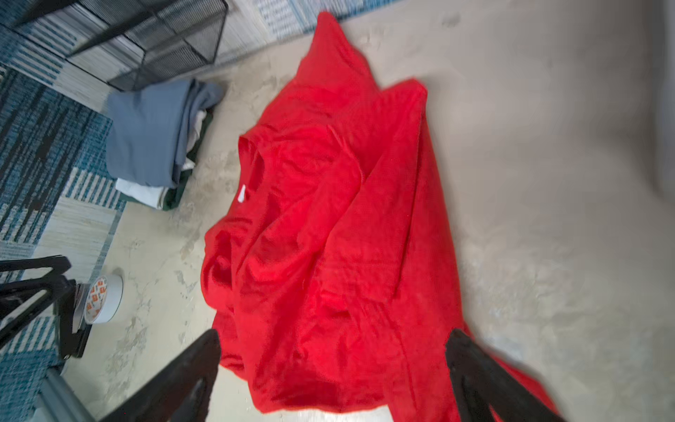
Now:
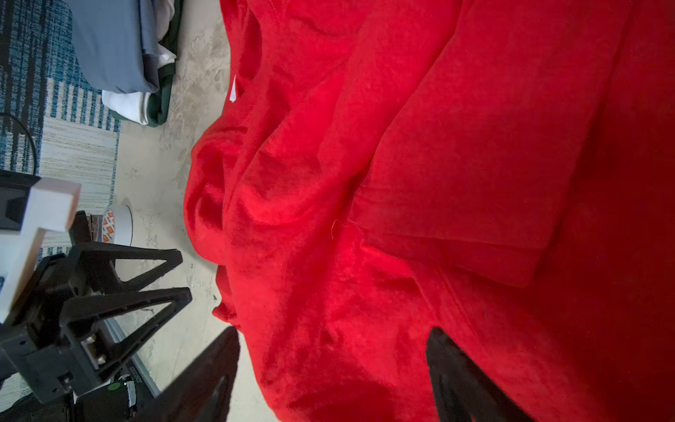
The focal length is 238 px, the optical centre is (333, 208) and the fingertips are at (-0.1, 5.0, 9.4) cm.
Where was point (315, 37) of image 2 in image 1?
[296, 173]
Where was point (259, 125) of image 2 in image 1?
[260, 219]
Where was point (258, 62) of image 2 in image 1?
[259, 180]
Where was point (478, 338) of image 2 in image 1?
[377, 336]
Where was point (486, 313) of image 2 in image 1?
[379, 322]
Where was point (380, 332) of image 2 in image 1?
[329, 345]
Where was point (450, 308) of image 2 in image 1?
[364, 322]
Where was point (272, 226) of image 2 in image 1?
[266, 281]
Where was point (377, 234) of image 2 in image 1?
[327, 284]
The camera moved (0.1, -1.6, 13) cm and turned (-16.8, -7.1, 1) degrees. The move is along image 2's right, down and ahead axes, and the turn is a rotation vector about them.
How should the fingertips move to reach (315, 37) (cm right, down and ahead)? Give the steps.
In image 1: (296, 173)
Lens distortion: small, but non-square pixels can throw off triangulation
Depth by eye ≈ 18.5 cm
Right of the camera ≈ -1.5 cm
Down from the camera ≈ -12.5 cm
From the fingertips = (right, down, depth) - fingertips = (-1.5, -12.5, 18.5) - (-0.1, 5.0, 9.4) = (-1.4, -17.5, 9.1) cm
Between the fingers? no
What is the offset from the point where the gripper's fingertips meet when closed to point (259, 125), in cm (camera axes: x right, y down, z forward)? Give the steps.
In image 1: (260, 219)
Lens distortion: small
With the camera's turn undone = (260, 219) rotated by (16.8, 7.1, -1) degrees = (289, 150)
Parallax in x = 289 - 259 = 30 px
Pixels from centre = 289 - 333 = -44 px
Depth = (focal length · move right - pixels from centre · move ahead) / parallax = (238 · 0.1 - (-44) · 13) / 30 = (23.8 - (-572)) / 30 = 595.8 / 30 = 19.9 cm
Right of the camera ≈ -6.3 cm
Down from the camera ≈ -6.5 cm
From the fingertips = (right, down, depth) - fingertips = (-6.3, -6.5, 19.9) - (-0.1, 5.0, 9.4) = (-6.2, -11.5, 10.5) cm
Between the fingers? no
